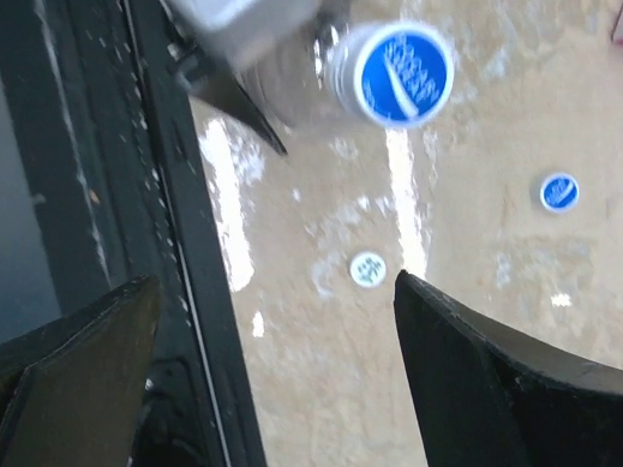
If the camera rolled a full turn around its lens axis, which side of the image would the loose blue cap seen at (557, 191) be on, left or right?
right
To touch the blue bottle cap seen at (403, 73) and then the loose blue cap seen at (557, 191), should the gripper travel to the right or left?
right
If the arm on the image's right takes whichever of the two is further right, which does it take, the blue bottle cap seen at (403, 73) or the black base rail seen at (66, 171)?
the blue bottle cap
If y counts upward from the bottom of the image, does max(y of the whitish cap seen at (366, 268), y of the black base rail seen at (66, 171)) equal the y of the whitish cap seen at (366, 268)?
no
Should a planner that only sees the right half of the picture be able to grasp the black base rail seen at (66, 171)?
no
